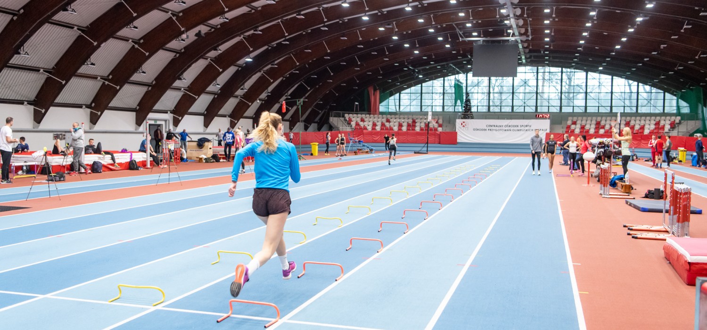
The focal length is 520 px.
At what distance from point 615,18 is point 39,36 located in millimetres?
28298

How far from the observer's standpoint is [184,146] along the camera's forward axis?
2870 cm

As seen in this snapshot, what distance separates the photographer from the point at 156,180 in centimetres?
1684

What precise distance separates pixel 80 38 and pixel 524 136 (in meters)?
33.9

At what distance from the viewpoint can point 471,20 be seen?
30.2 m

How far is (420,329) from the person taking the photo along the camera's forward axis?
165 inches

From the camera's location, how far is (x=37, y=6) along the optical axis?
59.3ft

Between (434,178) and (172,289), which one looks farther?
(434,178)

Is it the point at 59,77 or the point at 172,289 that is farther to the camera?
the point at 59,77

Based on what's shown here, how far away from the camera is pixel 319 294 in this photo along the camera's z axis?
5.04 m

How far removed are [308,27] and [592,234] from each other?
22.5m

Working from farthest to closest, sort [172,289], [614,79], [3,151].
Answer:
[614,79] > [3,151] > [172,289]

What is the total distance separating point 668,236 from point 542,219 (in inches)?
92.5

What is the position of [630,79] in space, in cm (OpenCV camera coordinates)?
(2612, -806, 4869)

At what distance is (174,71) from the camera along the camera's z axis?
27.9m

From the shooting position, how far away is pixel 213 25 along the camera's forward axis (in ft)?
85.8

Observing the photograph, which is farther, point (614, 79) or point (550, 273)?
point (614, 79)

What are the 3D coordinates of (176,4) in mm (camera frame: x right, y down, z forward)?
(-7696, -6981, 22422)

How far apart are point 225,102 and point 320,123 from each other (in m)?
17.8

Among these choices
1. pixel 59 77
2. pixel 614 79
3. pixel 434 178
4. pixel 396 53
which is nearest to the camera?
pixel 434 178

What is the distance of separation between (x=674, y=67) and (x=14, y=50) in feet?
139

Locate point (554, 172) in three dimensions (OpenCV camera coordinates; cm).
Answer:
(836, 30, 2156)

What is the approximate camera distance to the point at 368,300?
489 centimetres
